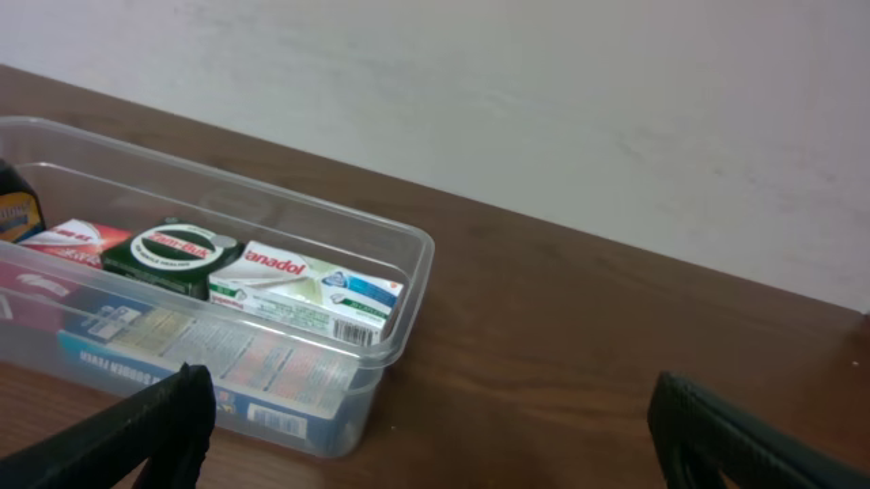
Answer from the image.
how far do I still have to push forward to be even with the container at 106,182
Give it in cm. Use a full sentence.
Measured along the approach axis, the fingertips are short of the container at 106,182 by 24.3 centimetres.
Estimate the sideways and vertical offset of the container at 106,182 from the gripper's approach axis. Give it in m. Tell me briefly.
Move 0.244 metres left and 0.024 metres down.
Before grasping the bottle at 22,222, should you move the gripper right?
No
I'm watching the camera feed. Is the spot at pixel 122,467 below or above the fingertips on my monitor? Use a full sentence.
In the camera image, the spot at pixel 122,467 is below the fingertips.
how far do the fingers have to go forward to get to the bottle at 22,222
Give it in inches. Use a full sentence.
The approach-axis offset between the TCP and the bottle at 22,222 is 7.9 inches.
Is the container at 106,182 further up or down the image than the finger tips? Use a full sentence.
The container at 106,182 is further up in the image.
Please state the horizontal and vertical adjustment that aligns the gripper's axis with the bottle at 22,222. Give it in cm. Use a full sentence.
It's 27.7 centimetres left and 3.9 centimetres down in the gripper's frame.
